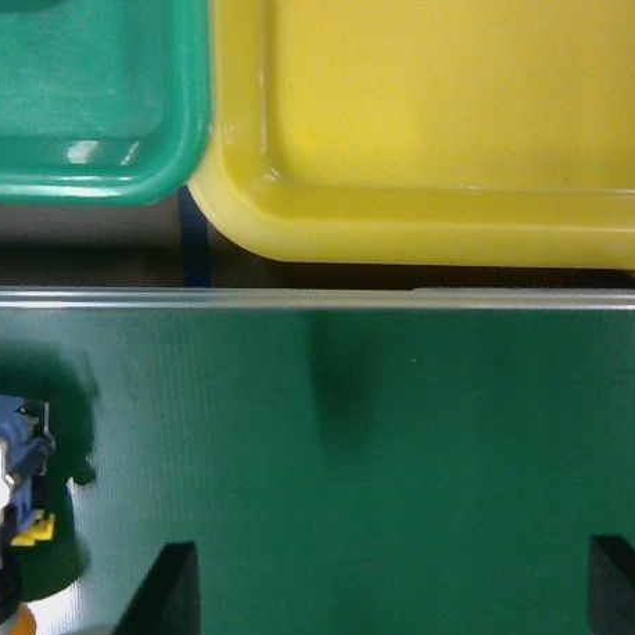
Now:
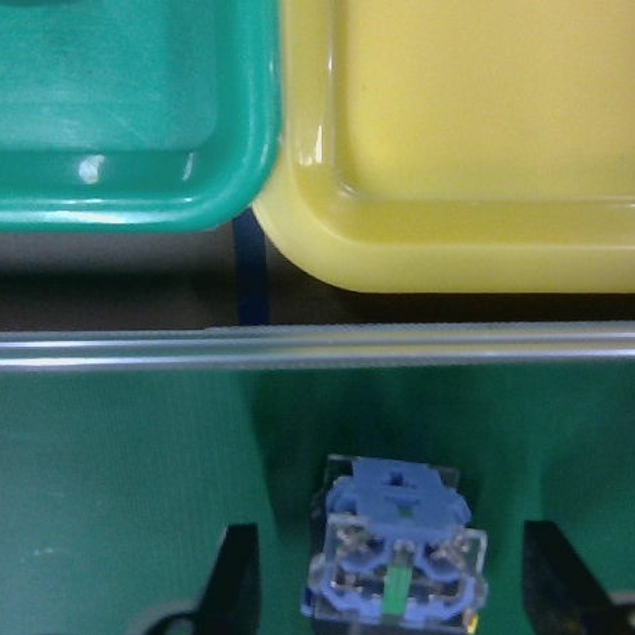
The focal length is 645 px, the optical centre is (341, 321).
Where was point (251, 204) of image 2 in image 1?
[186, 183]
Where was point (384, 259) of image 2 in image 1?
[300, 233]
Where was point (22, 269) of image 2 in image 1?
out of view
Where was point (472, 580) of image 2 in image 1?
moved
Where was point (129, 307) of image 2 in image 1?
[88, 275]
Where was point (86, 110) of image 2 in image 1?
[52, 102]
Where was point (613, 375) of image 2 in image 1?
[470, 323]
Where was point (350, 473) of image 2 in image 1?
moved
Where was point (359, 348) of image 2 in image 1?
[264, 299]
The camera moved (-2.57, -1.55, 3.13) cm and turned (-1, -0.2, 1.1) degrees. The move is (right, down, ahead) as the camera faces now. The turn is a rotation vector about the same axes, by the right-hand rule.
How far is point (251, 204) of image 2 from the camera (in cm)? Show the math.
In image 1: (186, 183)
Lens distortion: small
With the camera's turn undone = (186, 183) rotated by (1, 0.2, -1.1) degrees = (185, 174)
Shift in x = 185 - 251 = -66 px
Pixels from centre = 185 - 341 = -156 px
Depth = (focal length * move right - pixels from centre * move ahead) / shift = (645 * (-2.57) - (-156) * 3.13) / (-66) = (-1657.65 - (-488.28)) / (-66) = -1169.37 / (-66) = 17.7 cm
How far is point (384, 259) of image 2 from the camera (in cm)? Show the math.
In image 1: (300, 233)
Lens distortion: small
With the camera's turn undone = (300, 233) rotated by (1, 0.2, -1.1) degrees = (300, 222)
Shift in x = 300 - 384 = -84 px
Pixels from centre = 300 - 341 = -41 px
Depth = (focal length * move right - pixels from centre * move ahead) / shift = (645 * (-2.57) - (-41) * 3.13) / (-84) = (-1657.65 - (-128.33)) / (-84) = -1529.32 / (-84) = 18.2 cm
